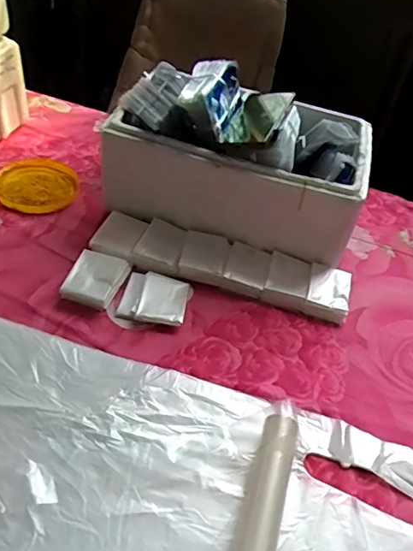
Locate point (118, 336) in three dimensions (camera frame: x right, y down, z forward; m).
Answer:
(-0.117, 0.082, 0.662)

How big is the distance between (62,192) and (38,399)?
1.366ft

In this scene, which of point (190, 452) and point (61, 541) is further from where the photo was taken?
point (190, 452)

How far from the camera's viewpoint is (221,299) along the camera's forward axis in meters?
0.733

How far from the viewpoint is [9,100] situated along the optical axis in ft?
3.039

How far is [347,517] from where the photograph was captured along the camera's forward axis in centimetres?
50.4

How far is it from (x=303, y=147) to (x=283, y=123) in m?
0.046

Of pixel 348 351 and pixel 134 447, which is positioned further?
pixel 348 351

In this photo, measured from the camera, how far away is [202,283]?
74.1 centimetres

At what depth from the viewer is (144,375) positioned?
609 mm

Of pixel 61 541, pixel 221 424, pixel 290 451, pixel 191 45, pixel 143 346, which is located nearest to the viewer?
pixel 61 541

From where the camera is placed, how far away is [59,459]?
526 millimetres

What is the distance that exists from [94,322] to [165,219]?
0.221m

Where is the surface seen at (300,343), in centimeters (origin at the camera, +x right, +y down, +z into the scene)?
(13.2, 9.6, 68.5)

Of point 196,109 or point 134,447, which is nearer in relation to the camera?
point 134,447

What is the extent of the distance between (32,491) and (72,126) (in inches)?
29.12

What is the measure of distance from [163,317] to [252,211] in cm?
21.5

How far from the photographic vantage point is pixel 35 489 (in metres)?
0.497

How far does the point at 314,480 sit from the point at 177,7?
1.364 meters

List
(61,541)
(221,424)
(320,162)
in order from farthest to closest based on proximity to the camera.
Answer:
(320,162)
(221,424)
(61,541)

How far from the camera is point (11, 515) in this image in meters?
0.480

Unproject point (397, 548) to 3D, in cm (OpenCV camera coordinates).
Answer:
(19.7, 28.1, 48.3)

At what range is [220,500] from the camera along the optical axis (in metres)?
0.509
